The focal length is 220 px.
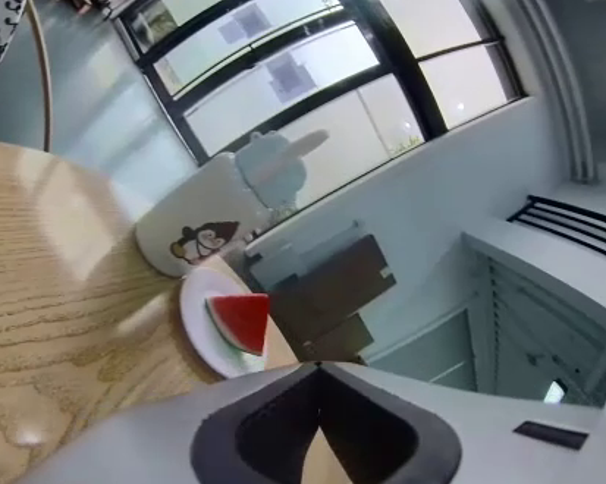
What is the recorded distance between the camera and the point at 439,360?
278.6 centimetres

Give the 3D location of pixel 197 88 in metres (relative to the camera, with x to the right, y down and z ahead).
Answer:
(-1.105, -1.591, 1.961)

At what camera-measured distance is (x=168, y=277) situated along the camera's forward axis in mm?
206

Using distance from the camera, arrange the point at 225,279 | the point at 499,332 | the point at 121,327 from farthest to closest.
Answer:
the point at 499,332 → the point at 225,279 → the point at 121,327

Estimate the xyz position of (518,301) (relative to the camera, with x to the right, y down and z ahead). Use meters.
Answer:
(2.452, 0.653, 1.827)

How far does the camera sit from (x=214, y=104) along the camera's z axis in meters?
2.064

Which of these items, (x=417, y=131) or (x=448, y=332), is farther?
(x=448, y=332)

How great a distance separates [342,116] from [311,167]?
63.2cm

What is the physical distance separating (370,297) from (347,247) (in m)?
0.560

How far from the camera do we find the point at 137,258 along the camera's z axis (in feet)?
0.592

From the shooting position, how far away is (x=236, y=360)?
0.739 ft

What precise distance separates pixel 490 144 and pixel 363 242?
6.213 feet

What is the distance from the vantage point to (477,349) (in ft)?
8.975

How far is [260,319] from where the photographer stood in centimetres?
23.5

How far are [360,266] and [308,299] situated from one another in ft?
1.954

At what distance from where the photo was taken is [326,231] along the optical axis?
2.151 meters

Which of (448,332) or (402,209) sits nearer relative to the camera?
(402,209)

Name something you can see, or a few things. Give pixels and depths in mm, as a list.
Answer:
- wedge (241, 320): 233 mm
